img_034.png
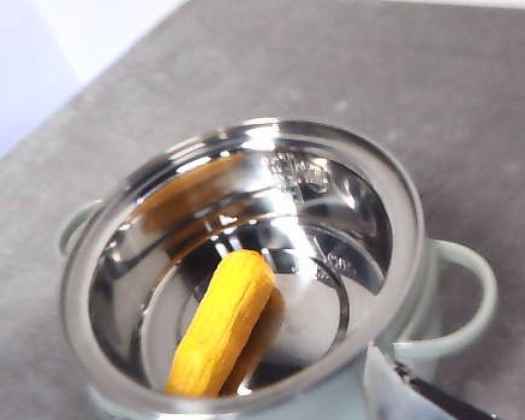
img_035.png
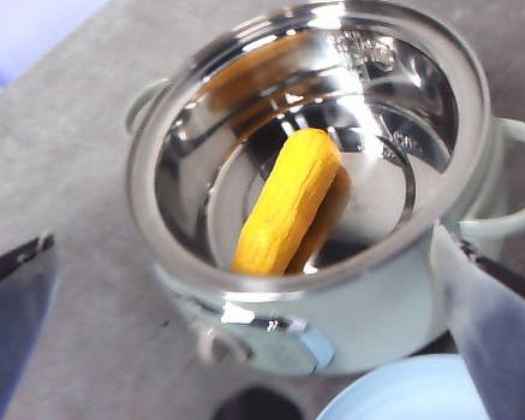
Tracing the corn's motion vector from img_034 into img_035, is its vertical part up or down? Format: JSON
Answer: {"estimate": "up"}
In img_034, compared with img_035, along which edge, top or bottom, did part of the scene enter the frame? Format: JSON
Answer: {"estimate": "top"}
